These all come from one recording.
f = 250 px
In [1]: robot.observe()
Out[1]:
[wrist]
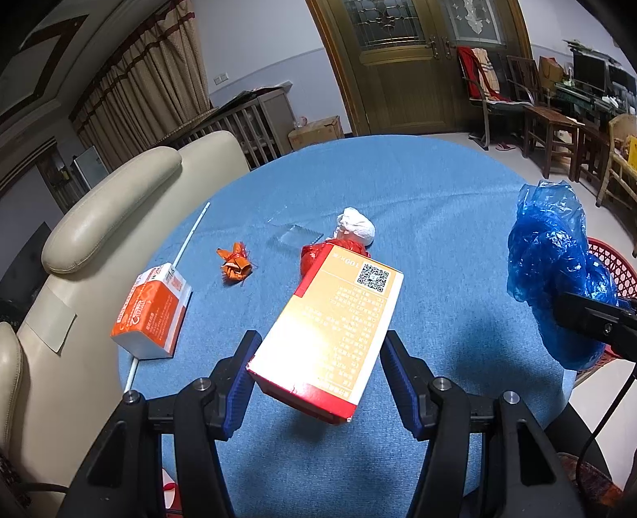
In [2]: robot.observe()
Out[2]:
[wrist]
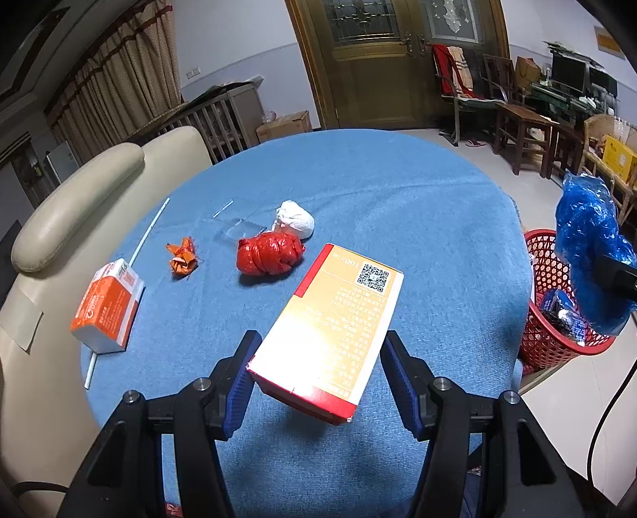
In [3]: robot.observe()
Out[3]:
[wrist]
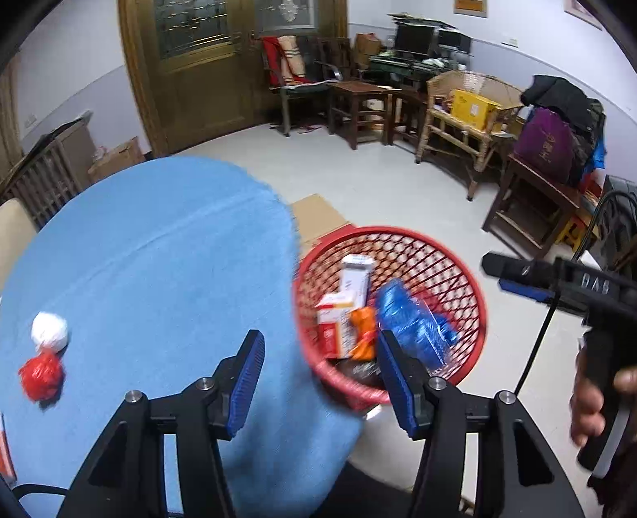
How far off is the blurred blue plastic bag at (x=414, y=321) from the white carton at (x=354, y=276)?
99 millimetres.
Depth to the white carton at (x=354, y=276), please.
328 millimetres.
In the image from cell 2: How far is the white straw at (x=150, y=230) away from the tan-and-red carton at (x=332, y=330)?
620 millimetres.
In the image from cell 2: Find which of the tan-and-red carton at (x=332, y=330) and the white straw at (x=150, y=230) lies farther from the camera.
The white straw.
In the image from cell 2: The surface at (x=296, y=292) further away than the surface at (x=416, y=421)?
Yes.
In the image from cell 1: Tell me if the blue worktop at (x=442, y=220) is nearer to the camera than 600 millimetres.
Yes.
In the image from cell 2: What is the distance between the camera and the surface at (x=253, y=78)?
1988 millimetres.
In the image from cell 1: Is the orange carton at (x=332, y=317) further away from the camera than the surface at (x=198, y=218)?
No.
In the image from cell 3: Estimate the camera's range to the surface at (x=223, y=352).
185 millimetres.
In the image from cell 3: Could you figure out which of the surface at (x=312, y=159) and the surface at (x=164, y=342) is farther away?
The surface at (x=312, y=159).
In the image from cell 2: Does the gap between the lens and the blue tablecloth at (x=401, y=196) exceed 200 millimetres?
Yes.
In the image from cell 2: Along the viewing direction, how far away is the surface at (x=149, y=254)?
440 millimetres.
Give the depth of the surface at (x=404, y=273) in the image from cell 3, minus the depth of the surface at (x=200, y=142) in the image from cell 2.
-550 millimetres.
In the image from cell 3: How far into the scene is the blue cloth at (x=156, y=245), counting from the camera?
280 millimetres.
